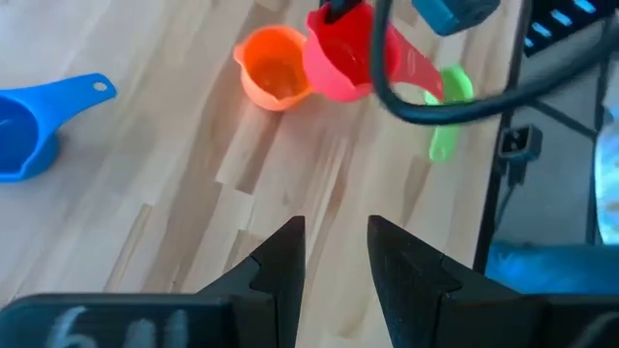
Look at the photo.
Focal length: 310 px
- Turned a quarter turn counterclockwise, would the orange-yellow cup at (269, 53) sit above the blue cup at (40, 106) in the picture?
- Yes
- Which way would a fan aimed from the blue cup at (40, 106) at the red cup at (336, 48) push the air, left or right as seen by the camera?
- Right
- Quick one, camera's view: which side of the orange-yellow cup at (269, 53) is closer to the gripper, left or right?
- Right
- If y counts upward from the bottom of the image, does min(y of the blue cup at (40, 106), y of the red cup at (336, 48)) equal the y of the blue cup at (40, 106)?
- Yes
